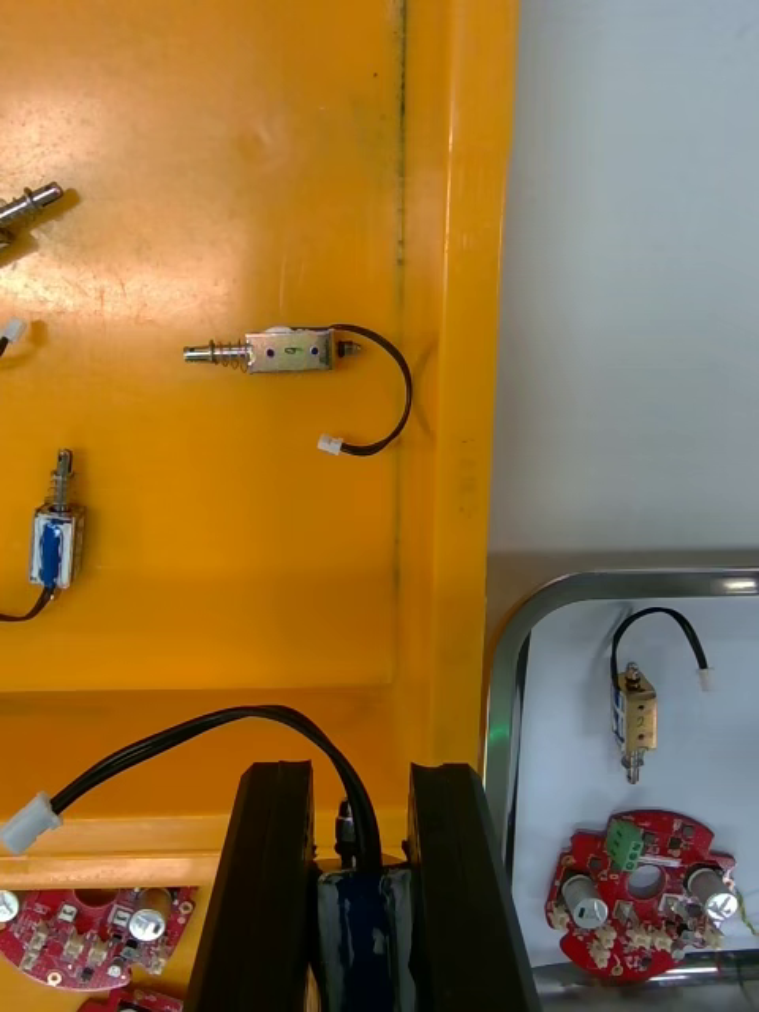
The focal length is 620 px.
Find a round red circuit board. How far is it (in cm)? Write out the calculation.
Position in the image: (636, 936)
Opposite edges: (554, 879), (703, 907)
Size in the image = sqrt((703 - 554)^2 + (907 - 879)^2) = 152 px
Physical size: about 7.5 cm
Depth = focal length * physical size / size in the image = 620 * 7.5 / 152 = 30.6 cm
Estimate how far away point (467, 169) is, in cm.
15.1
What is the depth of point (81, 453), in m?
0.236
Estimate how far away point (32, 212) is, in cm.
20.5
